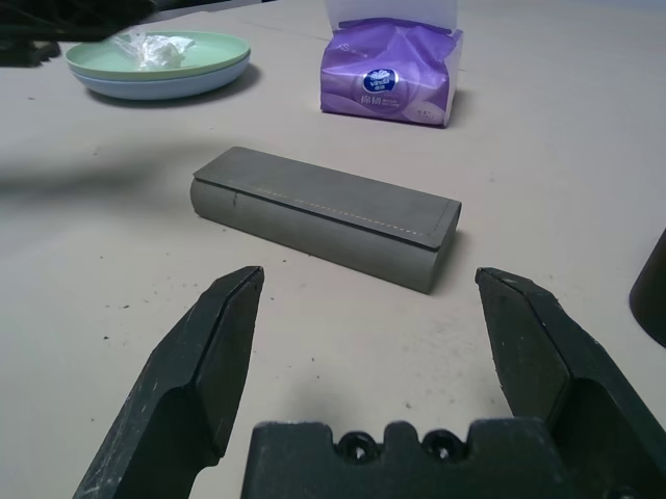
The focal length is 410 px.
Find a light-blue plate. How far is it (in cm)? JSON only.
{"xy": [125, 89], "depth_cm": 37.8}
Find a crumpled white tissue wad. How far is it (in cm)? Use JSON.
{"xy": [153, 47], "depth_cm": 39.9}
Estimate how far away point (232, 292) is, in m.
0.102
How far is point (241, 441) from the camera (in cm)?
14.4
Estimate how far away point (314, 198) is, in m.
0.219
